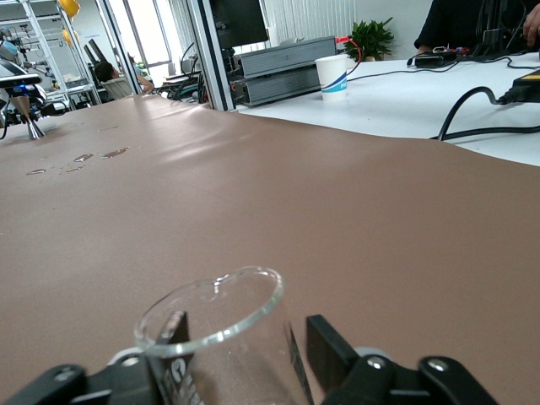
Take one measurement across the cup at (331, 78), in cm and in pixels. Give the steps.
Actual size ≈ 5.5 cm
Edge pixels: (319, 80), (346, 76)
Size in pixels = sqrt((346 - 319)^2 + (80 - 76)^2) = 27 px
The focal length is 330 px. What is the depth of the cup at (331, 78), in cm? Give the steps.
Distance = focal length * actual size / size in pixels = 330 * 5.5 / 27 = 67.2 cm
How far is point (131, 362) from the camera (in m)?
0.110
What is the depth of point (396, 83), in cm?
74.2
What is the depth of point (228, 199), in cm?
31.9
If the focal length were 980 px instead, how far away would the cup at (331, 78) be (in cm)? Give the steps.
Distance = focal length * actual size / size in pixels = 980 * 5.5 / 27 = 199.6 cm
